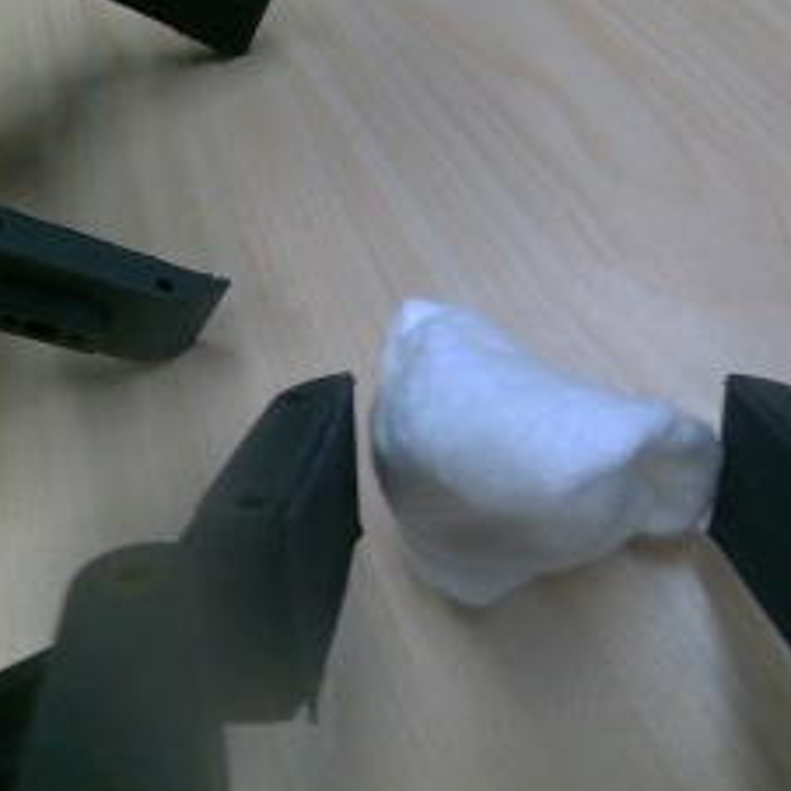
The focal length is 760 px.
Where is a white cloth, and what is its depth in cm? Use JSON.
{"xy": [537, 463], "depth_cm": 7.5}
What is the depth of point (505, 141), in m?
0.167
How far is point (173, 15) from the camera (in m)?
0.194
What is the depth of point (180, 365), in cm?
15.1
